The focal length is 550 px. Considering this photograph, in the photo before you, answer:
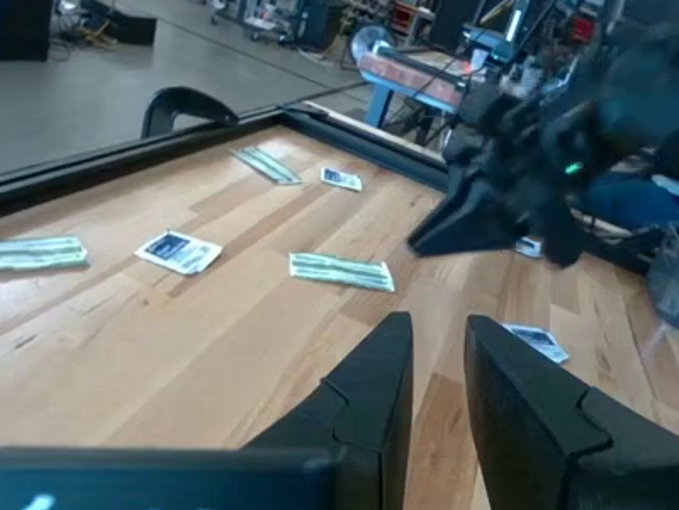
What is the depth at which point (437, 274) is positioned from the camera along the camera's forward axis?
1.737 ft

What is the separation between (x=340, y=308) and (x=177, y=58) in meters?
4.511

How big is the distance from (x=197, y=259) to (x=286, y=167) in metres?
0.254

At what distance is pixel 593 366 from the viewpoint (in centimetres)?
46.4

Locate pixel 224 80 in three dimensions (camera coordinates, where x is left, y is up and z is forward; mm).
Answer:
(818, 1262, 4073)

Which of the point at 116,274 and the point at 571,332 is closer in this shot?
the point at 116,274

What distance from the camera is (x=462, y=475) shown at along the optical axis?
31.0 centimetres

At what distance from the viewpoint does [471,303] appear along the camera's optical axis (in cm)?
49.9

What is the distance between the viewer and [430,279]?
0.518 meters

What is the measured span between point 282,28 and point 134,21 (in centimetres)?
111.0

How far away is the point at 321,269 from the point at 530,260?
0.944 ft

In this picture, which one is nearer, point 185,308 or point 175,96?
point 185,308

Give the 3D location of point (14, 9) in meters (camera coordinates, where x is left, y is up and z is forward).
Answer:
(1.933, 1.471, 3.470)

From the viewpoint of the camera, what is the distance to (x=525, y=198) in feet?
1.212

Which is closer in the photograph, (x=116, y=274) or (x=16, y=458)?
(x=16, y=458)

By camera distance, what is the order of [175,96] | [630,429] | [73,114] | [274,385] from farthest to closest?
1. [73,114]
2. [175,96]
3. [274,385]
4. [630,429]

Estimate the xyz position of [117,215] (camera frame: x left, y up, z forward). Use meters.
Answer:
(0.177, 0.032, 0.463)

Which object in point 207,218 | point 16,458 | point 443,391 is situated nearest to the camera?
point 16,458

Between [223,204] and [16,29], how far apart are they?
148.09 inches

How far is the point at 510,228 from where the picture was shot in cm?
39.7

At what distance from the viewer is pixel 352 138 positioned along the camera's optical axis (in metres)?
0.807

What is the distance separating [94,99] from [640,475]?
12.804 feet

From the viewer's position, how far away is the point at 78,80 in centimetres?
370.2
